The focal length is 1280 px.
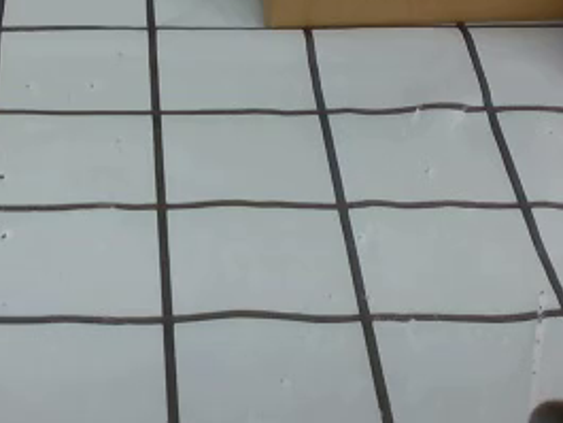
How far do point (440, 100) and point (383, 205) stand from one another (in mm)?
51

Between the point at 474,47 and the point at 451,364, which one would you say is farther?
the point at 474,47

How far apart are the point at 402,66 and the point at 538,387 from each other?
0.408 feet

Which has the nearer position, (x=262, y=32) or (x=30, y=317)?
(x=30, y=317)

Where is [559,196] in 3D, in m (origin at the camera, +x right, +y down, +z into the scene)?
(0.074, -0.004, 0.360)

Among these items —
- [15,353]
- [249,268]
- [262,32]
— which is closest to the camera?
[15,353]

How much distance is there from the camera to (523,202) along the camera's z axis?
0.36 m

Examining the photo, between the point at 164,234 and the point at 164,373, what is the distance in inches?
1.84

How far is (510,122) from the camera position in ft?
1.25

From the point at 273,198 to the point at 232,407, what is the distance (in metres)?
0.07

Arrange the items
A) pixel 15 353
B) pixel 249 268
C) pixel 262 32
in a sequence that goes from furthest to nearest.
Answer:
pixel 262 32 > pixel 249 268 > pixel 15 353

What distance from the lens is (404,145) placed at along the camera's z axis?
1.219 ft

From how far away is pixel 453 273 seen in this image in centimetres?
33.5

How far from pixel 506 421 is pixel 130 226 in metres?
0.11

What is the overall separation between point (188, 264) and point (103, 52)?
0.10 metres

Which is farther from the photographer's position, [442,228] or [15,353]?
[442,228]

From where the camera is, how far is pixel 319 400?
30.2 centimetres

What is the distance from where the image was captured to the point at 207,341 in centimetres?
31.1

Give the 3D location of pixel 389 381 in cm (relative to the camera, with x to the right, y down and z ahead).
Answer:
(2.5, 4.0, 30.8)

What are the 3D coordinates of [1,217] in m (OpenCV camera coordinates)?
(-0.074, 0.002, 0.336)

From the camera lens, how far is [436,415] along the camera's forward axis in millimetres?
301

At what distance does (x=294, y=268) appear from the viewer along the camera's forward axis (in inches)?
13.06

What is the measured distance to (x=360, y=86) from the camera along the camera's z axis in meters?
0.39
